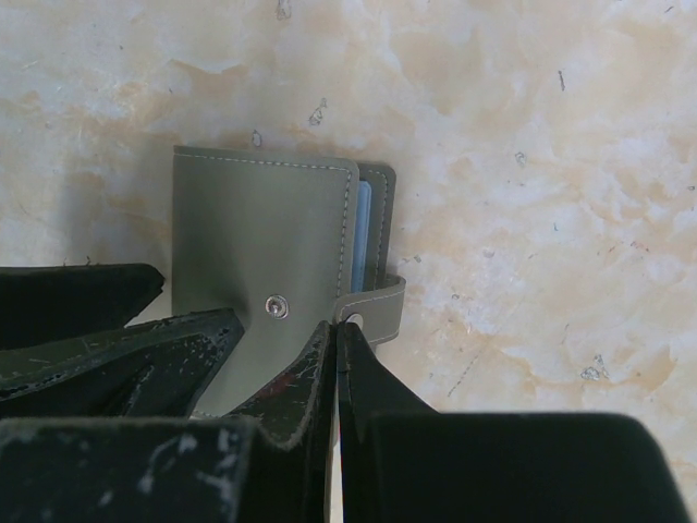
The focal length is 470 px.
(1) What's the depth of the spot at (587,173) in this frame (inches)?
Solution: 7 inches
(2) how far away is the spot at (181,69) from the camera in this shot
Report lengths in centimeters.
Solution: 17 centimeters
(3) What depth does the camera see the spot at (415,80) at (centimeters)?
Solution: 17 centimeters
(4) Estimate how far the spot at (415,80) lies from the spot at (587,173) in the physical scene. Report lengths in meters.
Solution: 0.08 meters
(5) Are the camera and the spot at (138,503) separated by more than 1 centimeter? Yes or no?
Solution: Yes
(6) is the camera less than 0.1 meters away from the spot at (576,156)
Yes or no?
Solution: No
